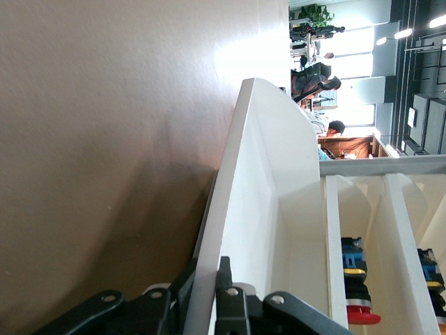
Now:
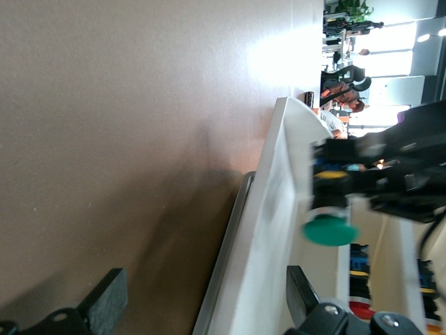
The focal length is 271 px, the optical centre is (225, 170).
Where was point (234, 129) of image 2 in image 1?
[201, 117]
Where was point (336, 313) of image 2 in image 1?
on the gripper
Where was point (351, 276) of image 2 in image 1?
[346, 275]
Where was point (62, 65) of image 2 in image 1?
out of view
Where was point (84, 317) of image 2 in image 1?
on the gripper
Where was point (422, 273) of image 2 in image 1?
[424, 264]
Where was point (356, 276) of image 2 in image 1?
[351, 275]
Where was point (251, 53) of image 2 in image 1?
[215, 34]
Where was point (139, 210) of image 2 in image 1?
[69, 212]
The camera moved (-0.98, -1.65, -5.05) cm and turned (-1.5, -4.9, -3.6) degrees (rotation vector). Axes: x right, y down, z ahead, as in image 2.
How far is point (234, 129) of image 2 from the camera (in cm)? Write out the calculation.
Match in image 1: (201, 117)
Lens distortion: small
Without the rotation = (201, 117) rotated by (1.5, 4.9, 3.6) degrees = (228, 109)
Parallax in y = 109 - 129 = -20 px
Pixels from centre = 109 - 170 = -61 px
Depth = (focal length · move down - pixels from centre · move ahead) / parallax = (271 · (-1.65) - (-61) · (-5.05)) / (-20) = (-447.15 - 308.05) / (-20) = -755.2 / (-20) = 37.8 cm
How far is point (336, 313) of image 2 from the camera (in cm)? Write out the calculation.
Match in image 1: it moves with the camera, so can't triangulate
Estimated depth ≈ 10.1 cm
